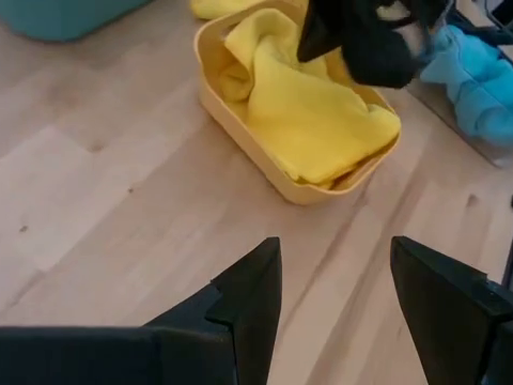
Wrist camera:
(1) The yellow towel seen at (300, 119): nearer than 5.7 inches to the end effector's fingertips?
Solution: No
